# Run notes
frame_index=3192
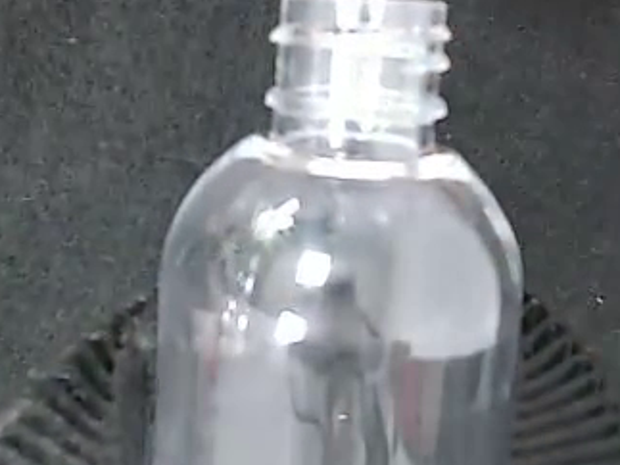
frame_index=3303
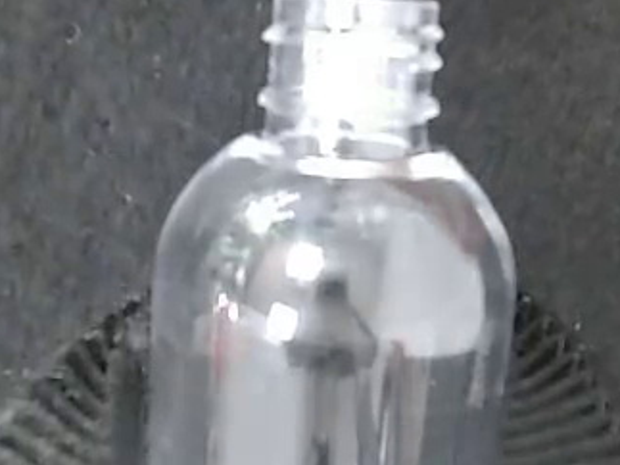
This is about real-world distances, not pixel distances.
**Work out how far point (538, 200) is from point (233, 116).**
0.050 m

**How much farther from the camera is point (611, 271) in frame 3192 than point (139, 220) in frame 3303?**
0.059 m

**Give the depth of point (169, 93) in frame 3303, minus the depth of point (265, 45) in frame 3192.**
-0.039 m

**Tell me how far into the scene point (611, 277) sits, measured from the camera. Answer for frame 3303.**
0.143 m

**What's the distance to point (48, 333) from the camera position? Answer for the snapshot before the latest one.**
0.179 m

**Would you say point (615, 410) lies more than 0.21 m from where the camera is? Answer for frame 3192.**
no

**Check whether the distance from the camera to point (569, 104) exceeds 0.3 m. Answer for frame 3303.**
no

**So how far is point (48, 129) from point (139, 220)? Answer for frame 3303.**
0.019 m

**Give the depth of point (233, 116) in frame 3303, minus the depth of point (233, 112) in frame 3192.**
-0.041 m

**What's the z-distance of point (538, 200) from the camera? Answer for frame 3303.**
0.139 m

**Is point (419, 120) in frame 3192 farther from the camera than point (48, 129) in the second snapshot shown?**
no

